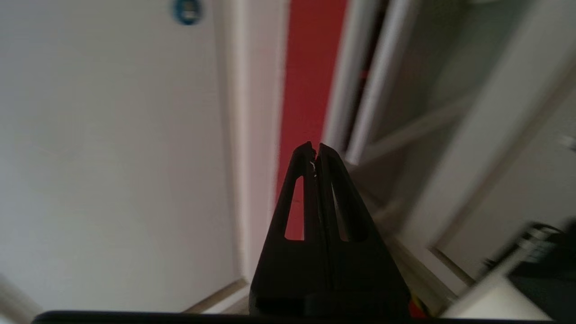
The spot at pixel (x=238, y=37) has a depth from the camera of 22.4in.
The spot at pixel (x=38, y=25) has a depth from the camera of 15.6in.
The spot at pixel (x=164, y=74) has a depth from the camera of 20.8in.
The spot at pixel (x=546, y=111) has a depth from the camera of 33.5in.
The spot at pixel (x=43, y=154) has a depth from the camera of 19.1in.
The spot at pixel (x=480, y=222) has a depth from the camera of 45.0in.
